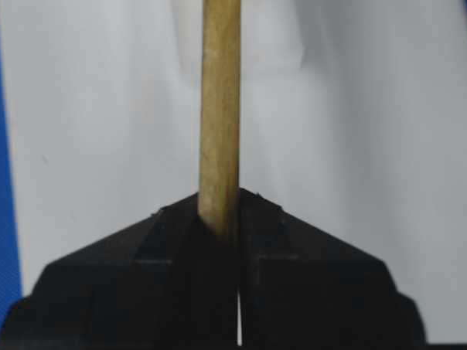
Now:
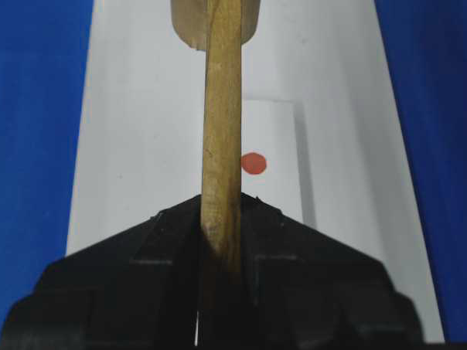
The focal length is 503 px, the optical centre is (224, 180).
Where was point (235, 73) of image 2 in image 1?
moved
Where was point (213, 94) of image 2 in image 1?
moved
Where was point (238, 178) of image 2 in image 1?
moved
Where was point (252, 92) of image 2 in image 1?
out of view
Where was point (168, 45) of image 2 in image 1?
out of view
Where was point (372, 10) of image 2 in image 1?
out of view
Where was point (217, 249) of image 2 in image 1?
moved
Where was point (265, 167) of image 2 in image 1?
out of view
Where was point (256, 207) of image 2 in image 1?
on the gripper
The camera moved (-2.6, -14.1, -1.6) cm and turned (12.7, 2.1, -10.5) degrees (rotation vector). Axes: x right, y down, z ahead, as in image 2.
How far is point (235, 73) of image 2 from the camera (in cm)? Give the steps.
In image 1: it moved, so can't triangulate
Depth by eye: about 13.9 cm
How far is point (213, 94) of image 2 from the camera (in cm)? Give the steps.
In image 1: it moved, so can't triangulate
Depth by eye: about 13.6 cm
